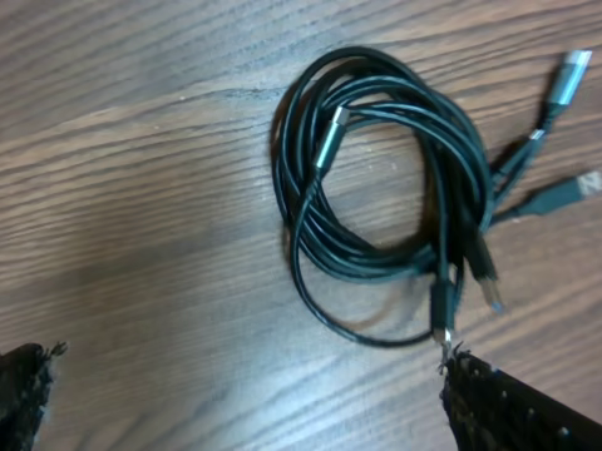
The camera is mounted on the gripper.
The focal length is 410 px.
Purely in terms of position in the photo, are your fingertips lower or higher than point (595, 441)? higher
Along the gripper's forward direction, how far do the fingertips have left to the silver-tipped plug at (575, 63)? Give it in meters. 0.158 m
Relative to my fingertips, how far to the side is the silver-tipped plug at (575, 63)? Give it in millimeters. 170 mm right
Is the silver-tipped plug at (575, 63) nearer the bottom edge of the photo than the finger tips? no
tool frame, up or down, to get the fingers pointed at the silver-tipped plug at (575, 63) up
